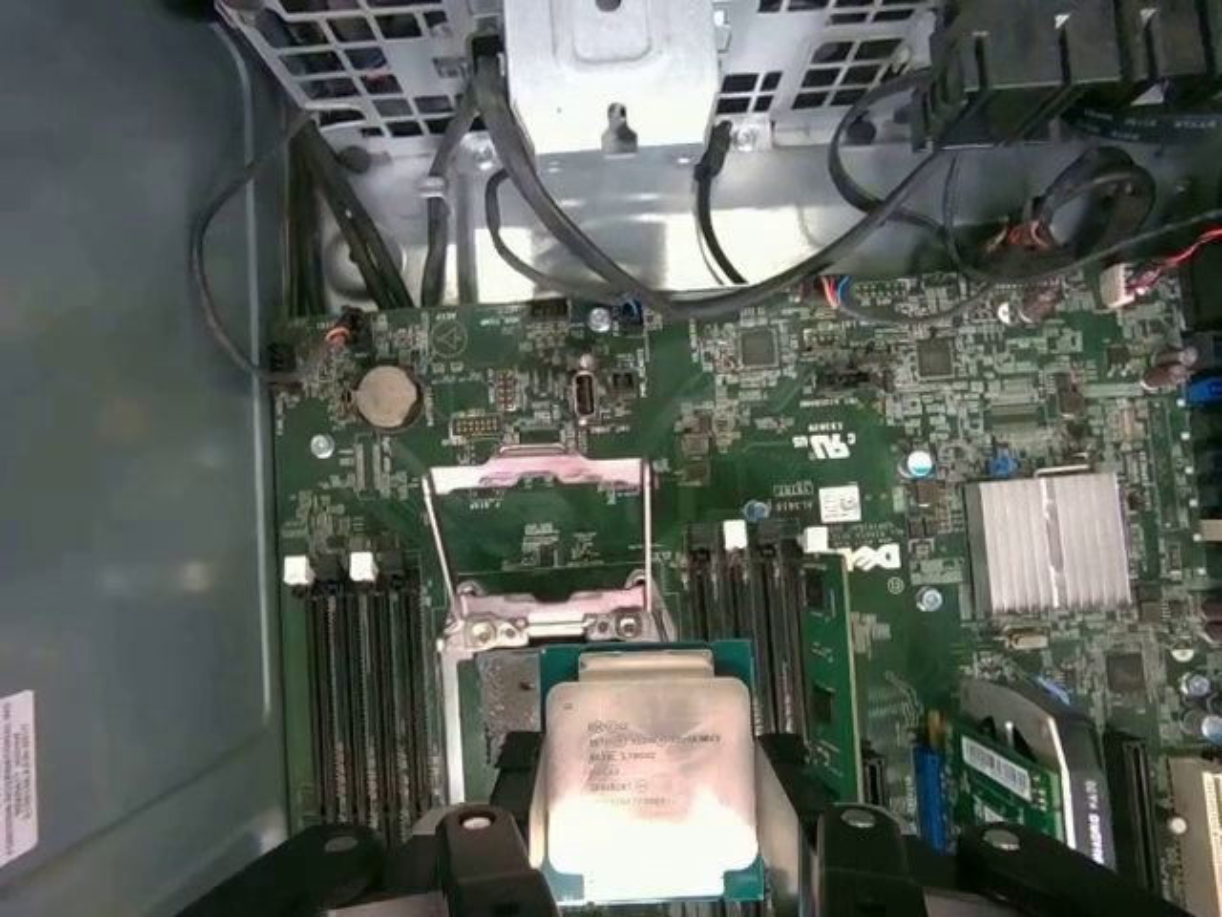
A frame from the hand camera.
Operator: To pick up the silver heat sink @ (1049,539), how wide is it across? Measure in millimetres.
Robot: 47 millimetres
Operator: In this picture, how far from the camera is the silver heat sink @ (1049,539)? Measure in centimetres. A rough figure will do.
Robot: 23 centimetres
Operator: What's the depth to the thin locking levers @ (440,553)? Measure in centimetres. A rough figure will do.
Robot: 23 centimetres
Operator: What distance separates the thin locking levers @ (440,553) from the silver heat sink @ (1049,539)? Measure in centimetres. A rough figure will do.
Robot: 19 centimetres
